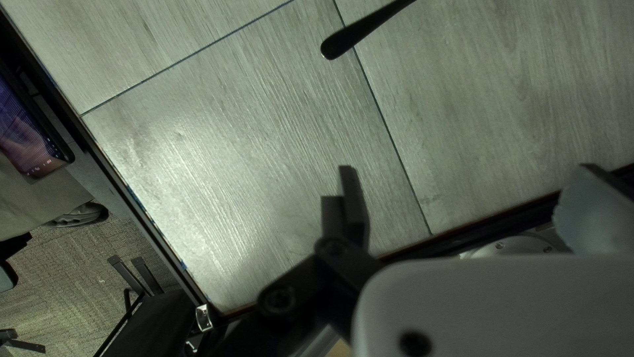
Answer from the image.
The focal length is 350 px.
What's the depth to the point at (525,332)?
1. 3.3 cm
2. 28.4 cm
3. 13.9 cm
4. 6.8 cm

4

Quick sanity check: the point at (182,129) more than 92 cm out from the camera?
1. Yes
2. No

2

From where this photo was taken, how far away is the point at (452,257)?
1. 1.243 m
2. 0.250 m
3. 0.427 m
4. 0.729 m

3

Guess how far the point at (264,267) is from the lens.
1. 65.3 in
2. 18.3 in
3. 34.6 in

2

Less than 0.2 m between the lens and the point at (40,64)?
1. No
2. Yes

1

